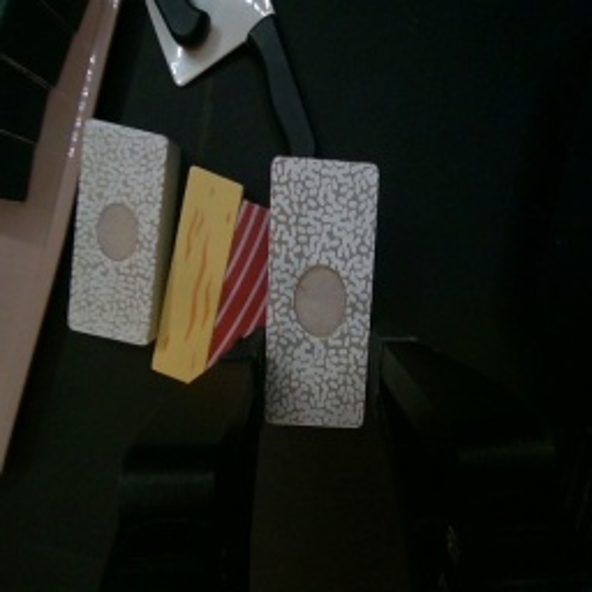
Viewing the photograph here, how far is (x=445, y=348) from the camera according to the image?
0.215m

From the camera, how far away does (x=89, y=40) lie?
0.652 ft

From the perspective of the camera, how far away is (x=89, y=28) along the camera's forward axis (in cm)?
19.8

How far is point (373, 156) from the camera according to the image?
0.209 m

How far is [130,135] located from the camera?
0.598ft
